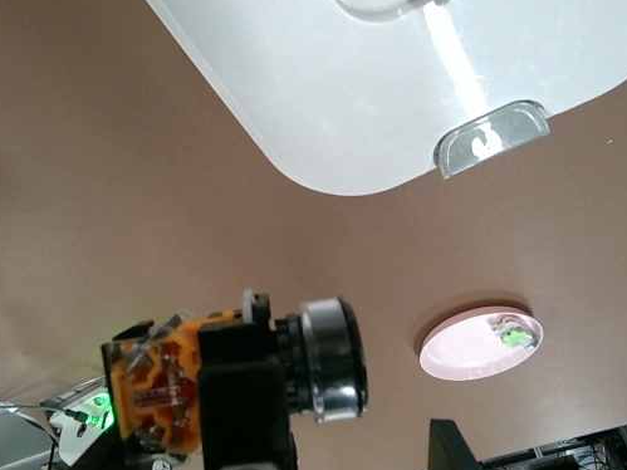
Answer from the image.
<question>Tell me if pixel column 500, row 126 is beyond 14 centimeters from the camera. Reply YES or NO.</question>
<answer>YES</answer>
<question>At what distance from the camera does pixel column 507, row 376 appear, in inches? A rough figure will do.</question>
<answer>about 31 inches</answer>
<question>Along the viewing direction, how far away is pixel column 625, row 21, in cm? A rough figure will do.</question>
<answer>about 23 centimeters</answer>
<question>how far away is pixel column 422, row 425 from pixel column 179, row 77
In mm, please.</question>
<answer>about 774 millimeters</answer>
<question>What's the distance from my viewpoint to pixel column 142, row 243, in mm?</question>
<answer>about 523 millimeters</answer>
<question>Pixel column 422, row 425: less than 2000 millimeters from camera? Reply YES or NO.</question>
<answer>YES</answer>
